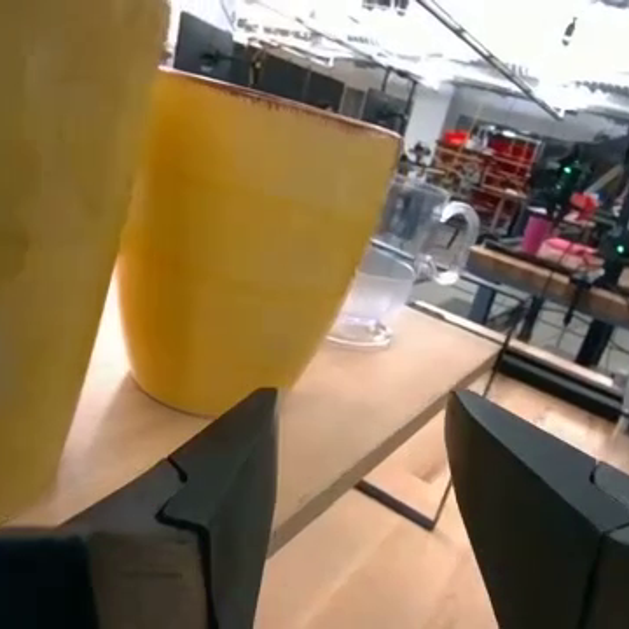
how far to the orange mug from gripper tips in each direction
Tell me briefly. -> About 31 mm left, 19 mm up and 65 mm forward.
